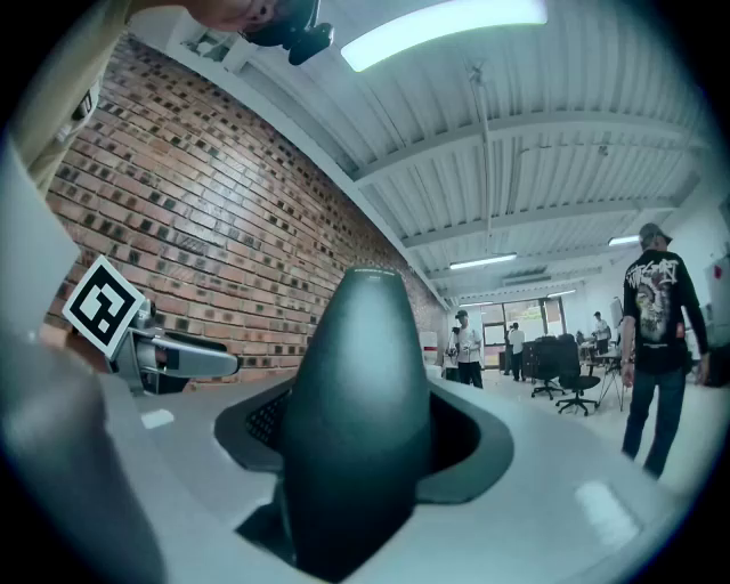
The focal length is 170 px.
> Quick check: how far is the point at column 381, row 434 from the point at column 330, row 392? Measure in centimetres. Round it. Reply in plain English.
Straight-line distance, the point at column 381, row 434 to the point at column 330, row 392: 3 cm.
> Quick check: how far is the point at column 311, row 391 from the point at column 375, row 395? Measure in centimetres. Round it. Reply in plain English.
Straight-line distance, the point at column 311, row 391 to the point at column 375, row 395: 3 cm.
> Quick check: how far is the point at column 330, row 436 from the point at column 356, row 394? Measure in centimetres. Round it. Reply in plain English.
Straight-line distance, the point at column 330, row 436 to the point at column 356, row 394: 2 cm.
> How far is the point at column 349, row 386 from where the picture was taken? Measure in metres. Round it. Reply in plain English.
The point at column 349, row 386 lies at roughly 0.07 m from the camera.
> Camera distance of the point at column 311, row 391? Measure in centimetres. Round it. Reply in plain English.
From the lens, the point at column 311, row 391 is about 7 cm away.
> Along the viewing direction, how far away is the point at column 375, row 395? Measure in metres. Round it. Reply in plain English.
The point at column 375, row 395 lies at roughly 0.07 m from the camera.
